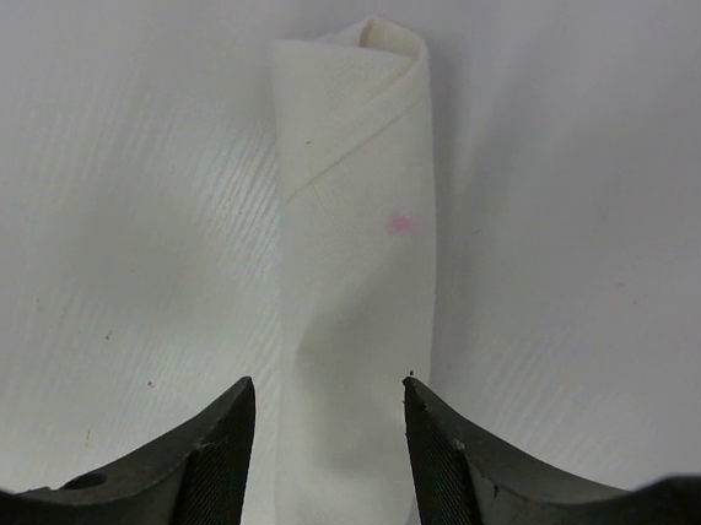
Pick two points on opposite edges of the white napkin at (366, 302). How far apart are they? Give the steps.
Real size: about 5.7 cm
Edge pixels: (282, 304), (433, 302)
Size in the image = sqrt((433 - 282)^2 + (304 - 302)^2) = 151 px
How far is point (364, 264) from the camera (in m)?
0.168
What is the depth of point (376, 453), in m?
0.190
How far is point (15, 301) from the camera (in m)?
0.221
